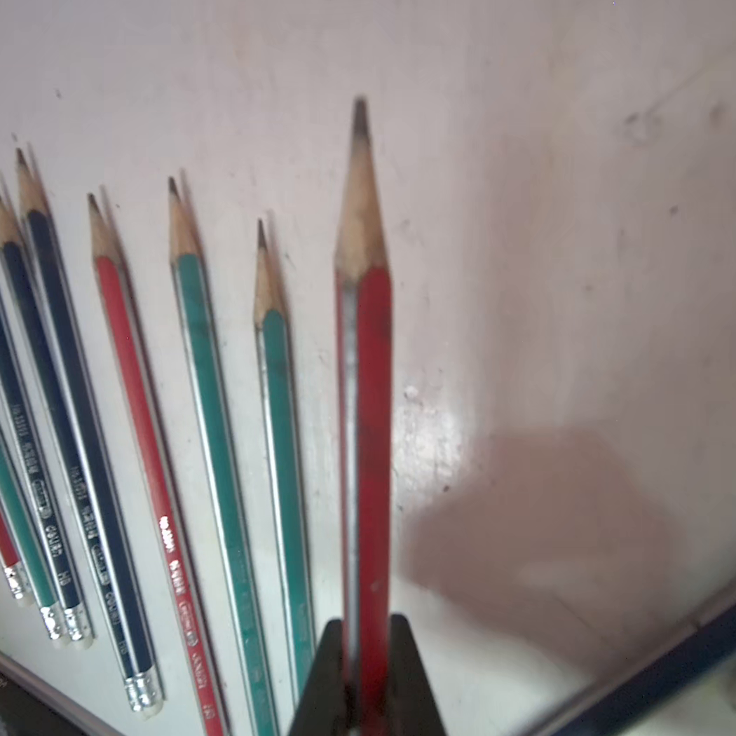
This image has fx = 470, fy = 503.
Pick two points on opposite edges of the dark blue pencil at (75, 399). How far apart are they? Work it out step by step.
True size ≈ 18.5 cm
Edges: (17, 151), (148, 712)
Size in the image = √((148 − 17)² + (712 − 151)²) = 576 px
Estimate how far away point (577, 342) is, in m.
0.08
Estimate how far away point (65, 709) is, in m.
0.23
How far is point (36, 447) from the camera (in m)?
0.18
